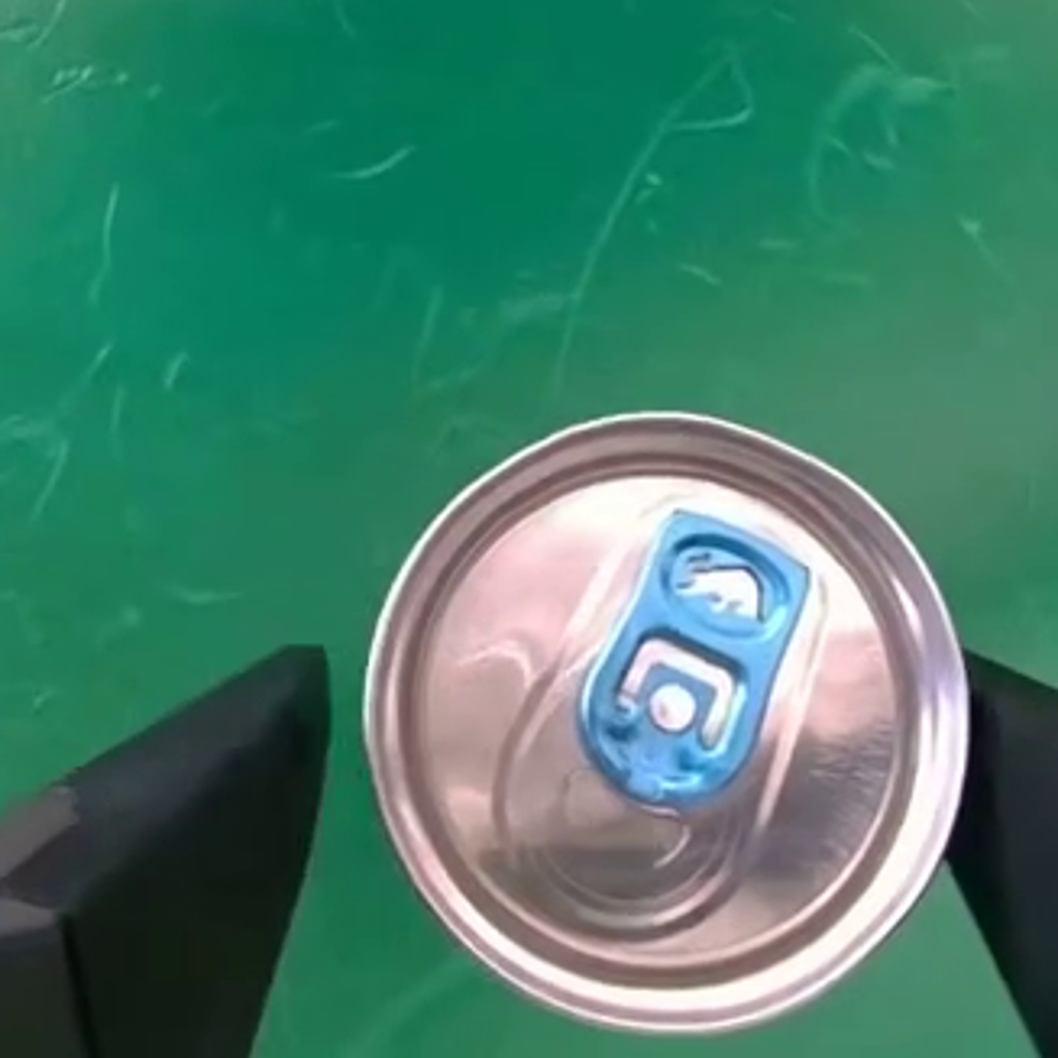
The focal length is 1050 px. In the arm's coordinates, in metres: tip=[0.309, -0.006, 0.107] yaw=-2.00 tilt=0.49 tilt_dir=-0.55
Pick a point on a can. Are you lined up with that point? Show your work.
Can: pixel (668, 716)
Where the gripper would land: (652, 709)
Gap right in the picture: about -0.002 m
Gap up in the picture: about 0.000 m
Picture right, in the arm's axes = (cos(yaw), sin(yaw)) = (cos(-2.00), sin(-2.00)) = (-0.416, -0.909)
Picture up, in the arm's axes = (-sin(yaw), cos(yaw)) = (0.909, -0.416)
Move = gap right * picture right + gap up * picture up = -0.002 * (-0.416, -0.909) + 0.000 * (0.909, -0.416) = (0.001, 0.002) m
New position = tip + move = (0.309, -0.006) + (0.001, 0.002) = (0.310, -0.004) m
Distance to move = sqrt(0.001^2 + 0.002^2) = 0.002 m
Lined up (within 0.02 m)? 0.002 < 0.02, so yes
